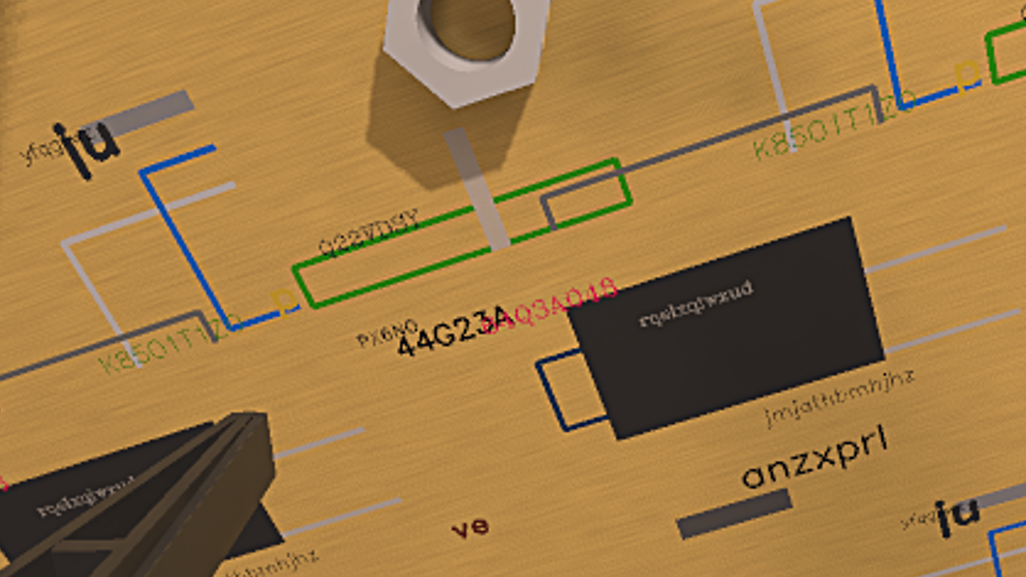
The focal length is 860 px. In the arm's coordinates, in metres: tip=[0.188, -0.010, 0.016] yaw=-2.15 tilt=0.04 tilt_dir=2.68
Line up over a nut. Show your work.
Nut: pixel (423, 38)
Going straight down, the gripper lands at: (637, 202)
Gap right in the image ≈ -0.046 m
Gap up in the image ≈ 0.041 m
Image right, in the arm's axes = (cos(yaw), sin(yaw)) = (cos(-2.15), sin(-2.15)) = (-0.547, -0.837)
Image up, in the arm's axes = (-sin(yaw), cos(yaw)) = (0.837, -0.547)
Move = gap right · image right + gap up · image up = -0.046 · (-0.547, -0.837) + 0.041 · (0.837, -0.547) = (0.059, 0.016) m
Goal = tip + move = (0.188, -0.010) + (0.059, 0.016) = (0.247, 0.006) m
Length of the move = √(0.059² + 0.016²) = 0.061 m
Lined up before moving (within 0.02 m)? 0.061 ≥ 0.02, so no
